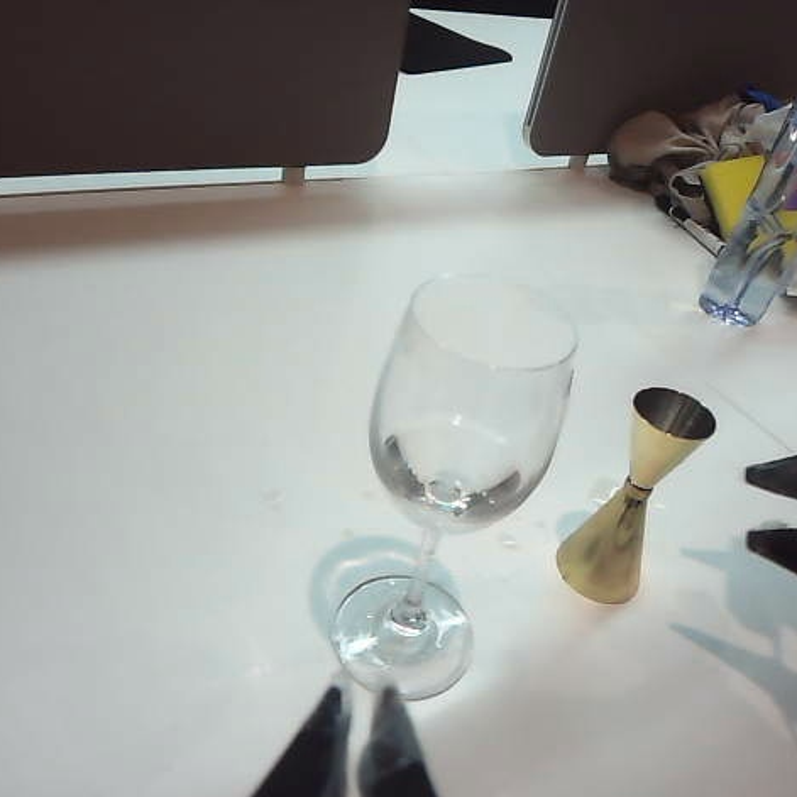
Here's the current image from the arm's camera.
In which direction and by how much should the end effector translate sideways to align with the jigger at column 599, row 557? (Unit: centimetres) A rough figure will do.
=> 10 centimetres to the right
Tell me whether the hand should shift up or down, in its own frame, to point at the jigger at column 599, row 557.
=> Down
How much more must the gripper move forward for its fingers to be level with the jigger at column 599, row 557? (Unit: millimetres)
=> Roughly 285 millimetres
